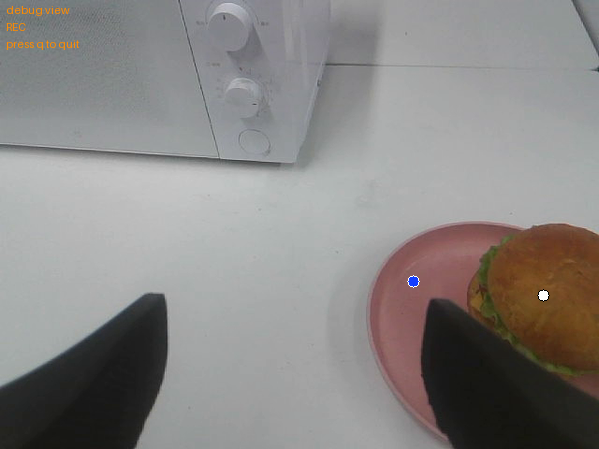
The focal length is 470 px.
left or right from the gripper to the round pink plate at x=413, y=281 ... right
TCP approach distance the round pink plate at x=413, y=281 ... 26.6 centimeters
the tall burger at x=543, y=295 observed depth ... 30.6 centimeters
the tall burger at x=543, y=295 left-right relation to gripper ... right
